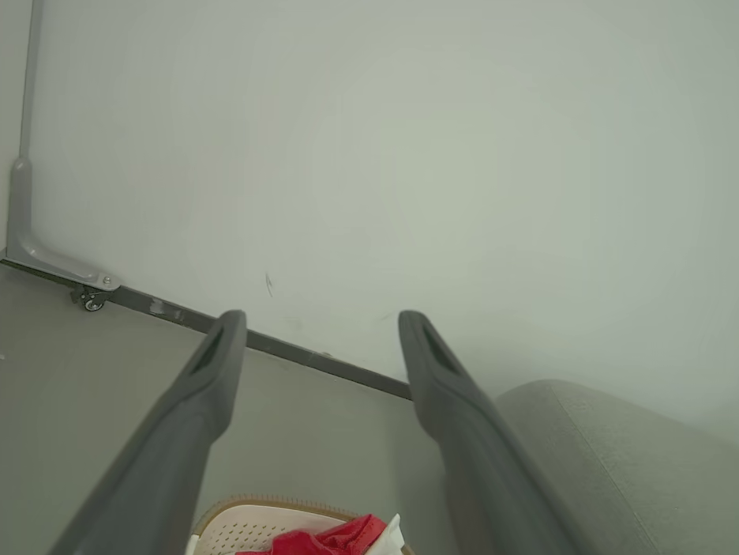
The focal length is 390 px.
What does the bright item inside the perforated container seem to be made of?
It seems to be made of fabric.
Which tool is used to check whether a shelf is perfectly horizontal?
A spirit level
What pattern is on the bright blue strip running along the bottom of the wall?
The strip along the bottom of the wall is dark grey, not bright blue, and it has no clear pattern.
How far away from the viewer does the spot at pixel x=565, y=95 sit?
~26.9 in
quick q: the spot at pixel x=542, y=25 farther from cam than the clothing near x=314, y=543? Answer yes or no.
yes
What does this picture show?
Two grey gripper fingers reach over a grey floor beside a pale wall, with a basket holding red and white fabric at the bottom and a rounded grey padded object at the right.
